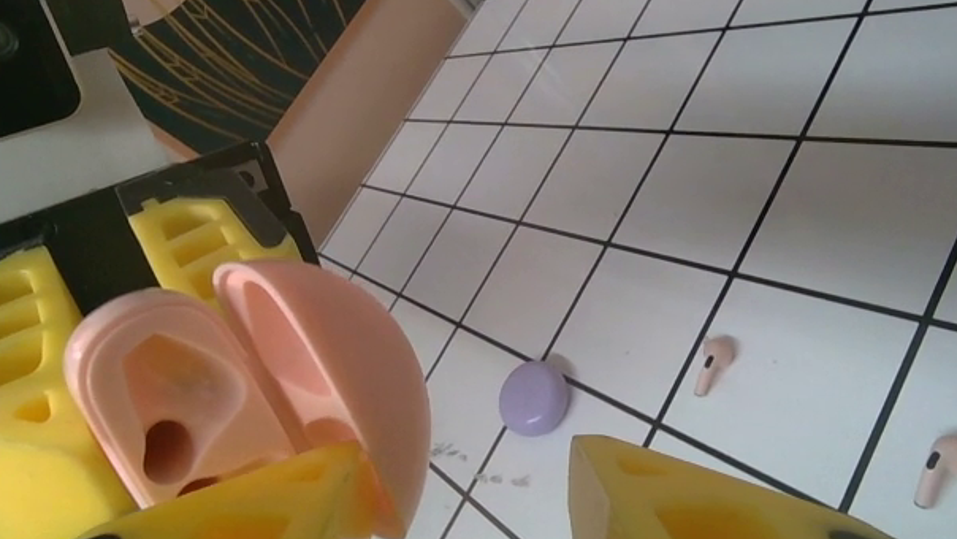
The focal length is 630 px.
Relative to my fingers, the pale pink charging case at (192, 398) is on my left.
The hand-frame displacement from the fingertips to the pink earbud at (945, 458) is 8 inches right, 5 inches down and 5 inches forward.
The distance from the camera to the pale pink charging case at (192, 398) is 3 inches.
